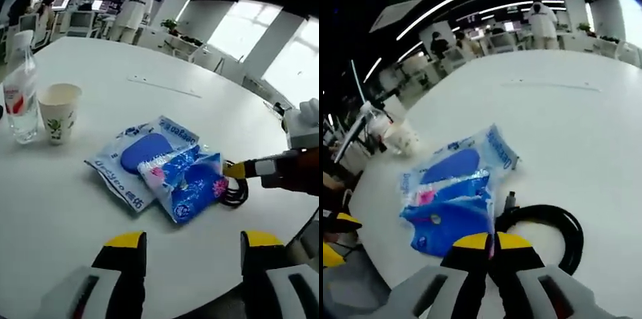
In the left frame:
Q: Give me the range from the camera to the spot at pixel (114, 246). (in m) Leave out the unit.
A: 0.089
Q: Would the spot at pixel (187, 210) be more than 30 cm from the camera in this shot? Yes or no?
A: no
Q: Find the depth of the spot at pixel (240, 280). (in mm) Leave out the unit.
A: 173
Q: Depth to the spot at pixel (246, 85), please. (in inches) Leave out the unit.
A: 75.8
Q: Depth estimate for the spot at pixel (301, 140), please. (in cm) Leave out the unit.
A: 15.3
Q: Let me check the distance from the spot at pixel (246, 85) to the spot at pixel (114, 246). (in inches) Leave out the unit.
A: 98.1
